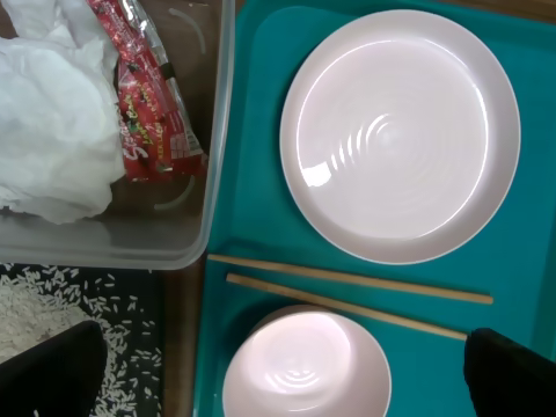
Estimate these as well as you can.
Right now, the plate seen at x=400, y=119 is 9.6 in from the gripper tips.
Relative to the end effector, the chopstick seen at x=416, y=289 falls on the right.
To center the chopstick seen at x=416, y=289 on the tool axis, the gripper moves 4.3 in to the right and 4.9 in down.
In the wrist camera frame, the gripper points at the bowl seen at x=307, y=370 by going down.
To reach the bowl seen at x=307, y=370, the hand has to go right.
